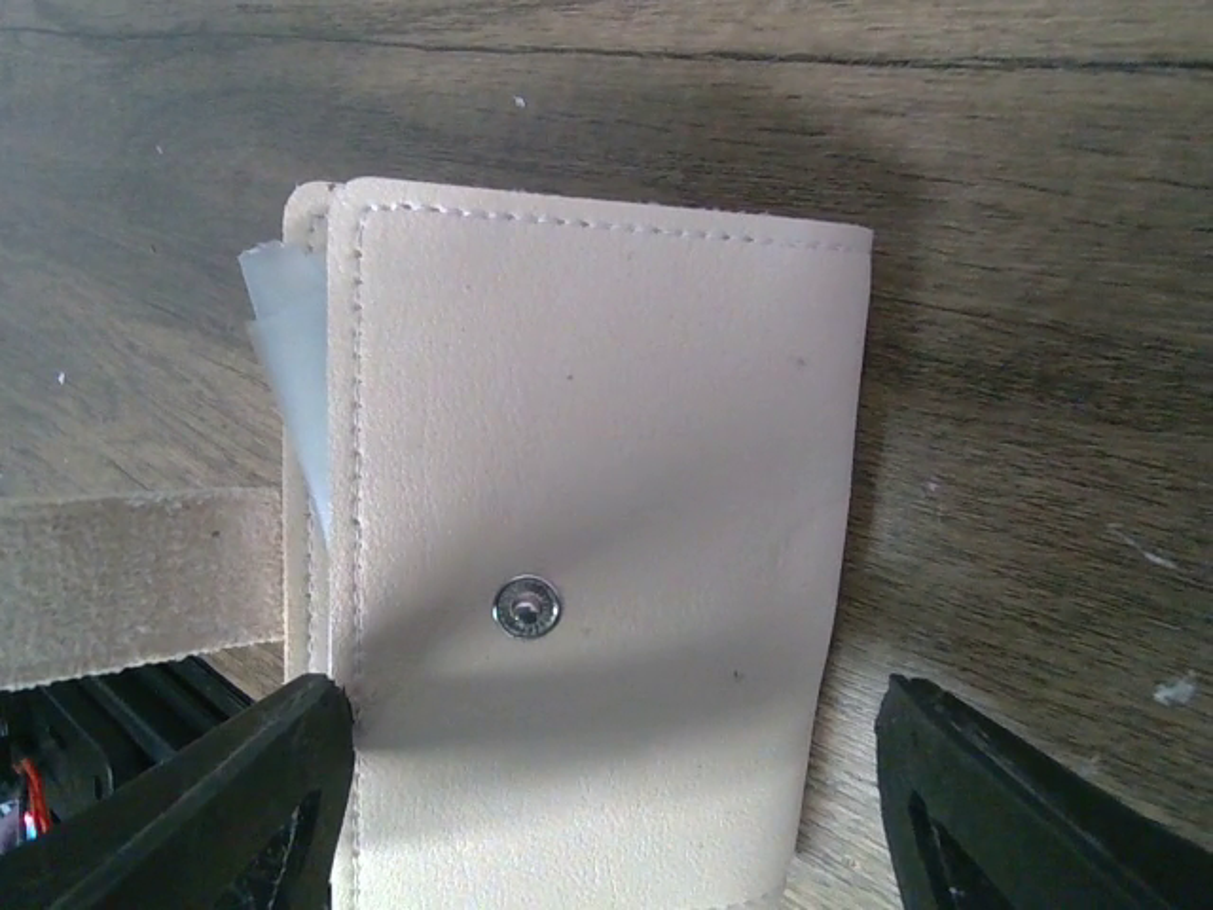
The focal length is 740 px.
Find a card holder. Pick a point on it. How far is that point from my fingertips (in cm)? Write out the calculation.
Where the fingertips would meet: pixel (615, 722), depth: about 9.5 cm
Card holder: pixel (592, 399), depth: about 9.2 cm
Forward = object depth - fingertip depth = 9.2 - 9.5 = -0.3 cm
Right of the fingertips: about -0.3 cm
Down from the fingertips: about -4.1 cm
Distance = sqrt(forward^2 + right^2 + down^2) = sqrt((-0.3)^2 + (-0.3)^2 + (-4.1)^2) = 4.1 cm
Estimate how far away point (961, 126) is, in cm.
9.9
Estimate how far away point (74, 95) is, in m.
0.238
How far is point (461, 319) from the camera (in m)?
0.087
